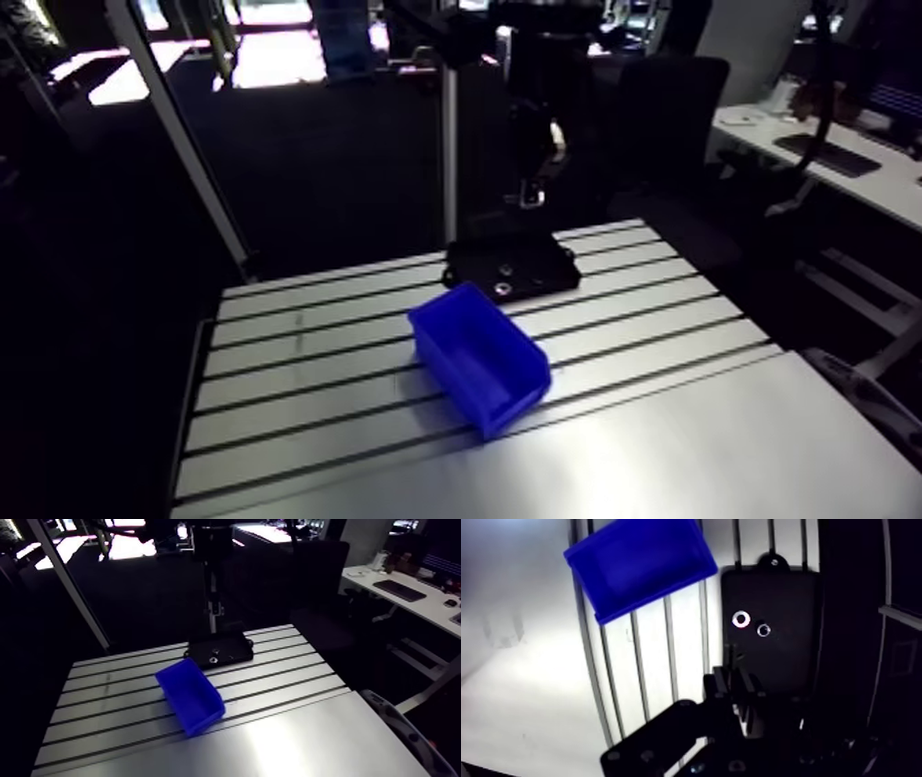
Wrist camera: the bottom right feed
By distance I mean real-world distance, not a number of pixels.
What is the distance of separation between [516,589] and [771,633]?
15.69 inches

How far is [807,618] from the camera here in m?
0.355

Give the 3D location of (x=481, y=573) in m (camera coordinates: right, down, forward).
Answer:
(-0.345, -0.132, 0.342)

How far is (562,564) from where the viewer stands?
1.102 feet

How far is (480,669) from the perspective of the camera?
1.337ft

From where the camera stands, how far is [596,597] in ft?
1.097

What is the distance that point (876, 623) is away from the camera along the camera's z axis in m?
1.302

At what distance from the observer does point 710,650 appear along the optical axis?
1.261 feet

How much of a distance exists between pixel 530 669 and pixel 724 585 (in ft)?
1.129

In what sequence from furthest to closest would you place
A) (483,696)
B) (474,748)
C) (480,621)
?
(474,748), (483,696), (480,621)

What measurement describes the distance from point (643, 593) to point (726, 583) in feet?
0.379

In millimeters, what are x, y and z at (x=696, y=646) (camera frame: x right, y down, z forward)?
(22, -5, 383)

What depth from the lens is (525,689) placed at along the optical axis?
0.415m

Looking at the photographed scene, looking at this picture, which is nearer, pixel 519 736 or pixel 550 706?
pixel 550 706

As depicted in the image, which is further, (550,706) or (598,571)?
(550,706)

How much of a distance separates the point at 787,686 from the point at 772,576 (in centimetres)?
17.6

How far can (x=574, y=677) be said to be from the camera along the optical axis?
401mm

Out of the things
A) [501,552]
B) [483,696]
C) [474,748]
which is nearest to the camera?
[501,552]

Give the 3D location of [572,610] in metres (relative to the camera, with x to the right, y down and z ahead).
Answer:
(-0.160, -0.059, 0.361)

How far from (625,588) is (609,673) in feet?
0.461

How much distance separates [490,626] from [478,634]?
0.133 ft

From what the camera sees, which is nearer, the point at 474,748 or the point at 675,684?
the point at 675,684

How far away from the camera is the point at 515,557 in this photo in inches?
13.09
